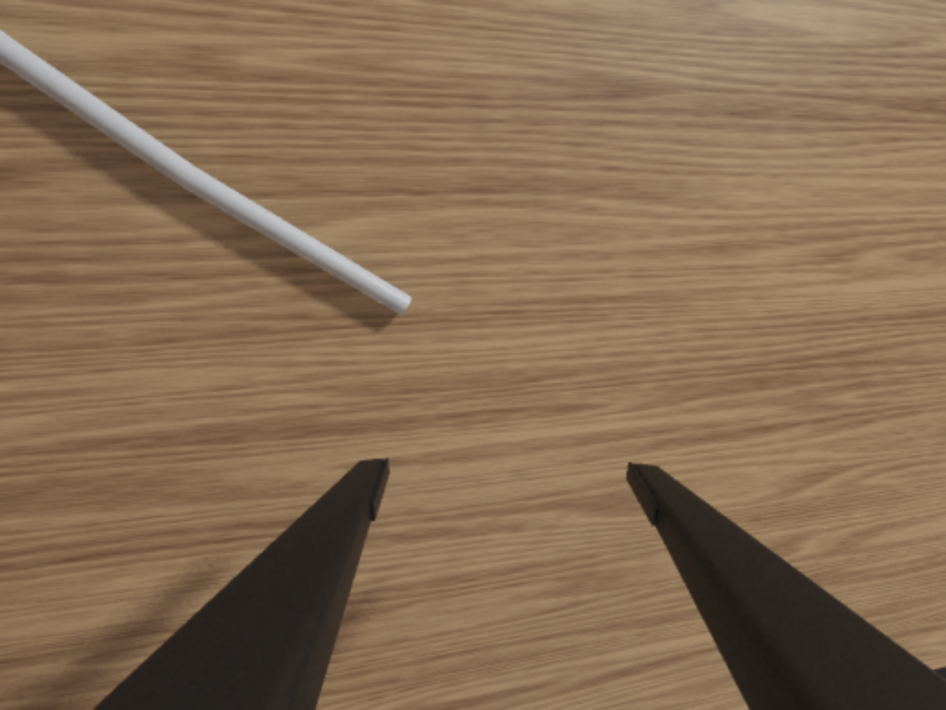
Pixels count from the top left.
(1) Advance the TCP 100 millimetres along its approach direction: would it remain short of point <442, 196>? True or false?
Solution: False
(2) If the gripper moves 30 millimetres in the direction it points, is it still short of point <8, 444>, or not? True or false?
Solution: False
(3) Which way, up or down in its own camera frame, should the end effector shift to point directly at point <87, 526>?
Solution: Down
